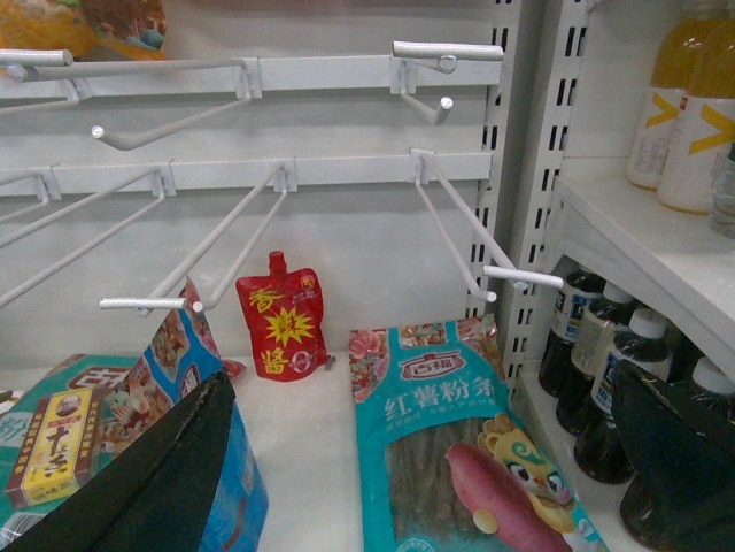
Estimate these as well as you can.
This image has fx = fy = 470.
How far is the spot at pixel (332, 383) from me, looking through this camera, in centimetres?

59.4

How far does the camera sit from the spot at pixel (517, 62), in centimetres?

50.2

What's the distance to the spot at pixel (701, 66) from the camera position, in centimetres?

39.6

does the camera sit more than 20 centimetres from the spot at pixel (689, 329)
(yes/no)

yes

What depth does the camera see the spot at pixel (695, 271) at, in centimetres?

33.5

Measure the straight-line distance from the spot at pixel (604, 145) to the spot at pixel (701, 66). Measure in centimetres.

13.6

